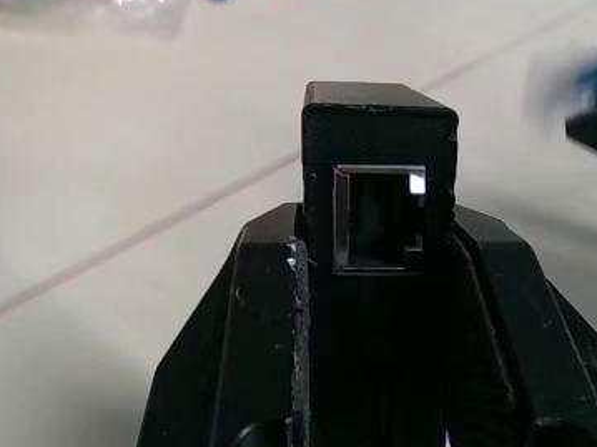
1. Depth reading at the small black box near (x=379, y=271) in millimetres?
84 mm
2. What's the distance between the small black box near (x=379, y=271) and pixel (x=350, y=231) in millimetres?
6 mm
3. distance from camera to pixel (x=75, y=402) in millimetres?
158 mm
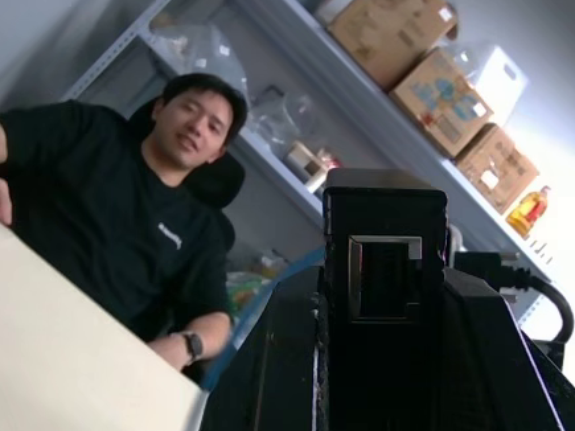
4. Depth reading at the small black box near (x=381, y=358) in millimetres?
87 mm
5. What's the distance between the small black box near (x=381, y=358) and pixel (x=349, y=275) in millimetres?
15 mm
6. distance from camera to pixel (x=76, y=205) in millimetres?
1067 mm
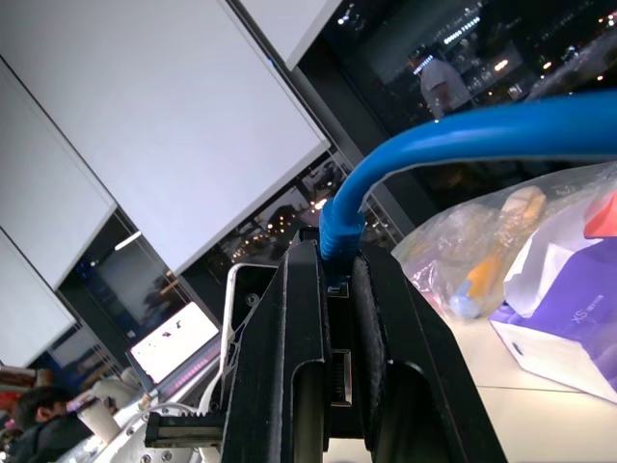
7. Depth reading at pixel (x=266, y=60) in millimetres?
982 mm
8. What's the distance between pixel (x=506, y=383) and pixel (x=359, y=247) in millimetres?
346 mm
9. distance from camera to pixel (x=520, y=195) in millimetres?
508 mm
